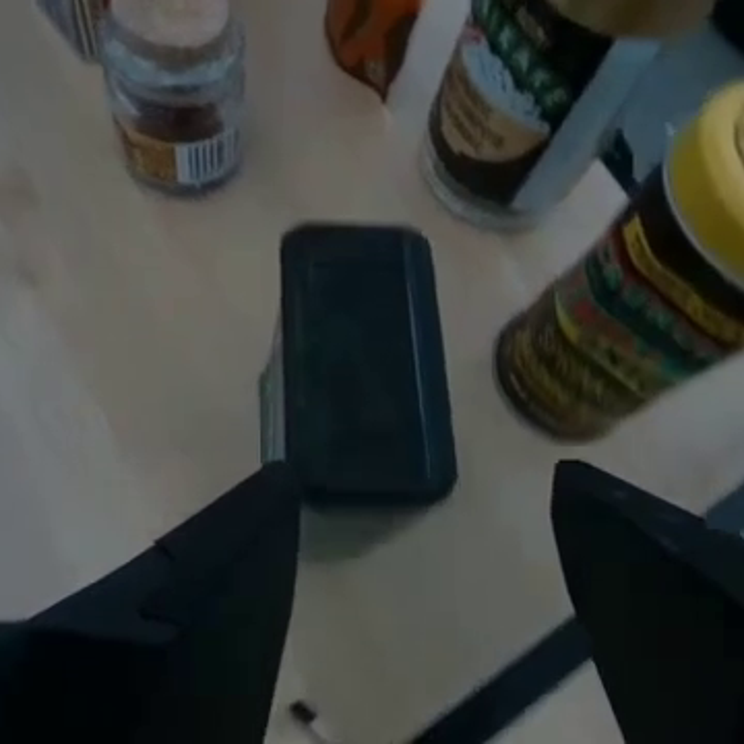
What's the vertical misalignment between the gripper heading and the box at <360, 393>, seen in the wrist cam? up: 0.4 inches
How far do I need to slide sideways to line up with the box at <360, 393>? left: 0.5 inches
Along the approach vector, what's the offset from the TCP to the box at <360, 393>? 0.6 inches
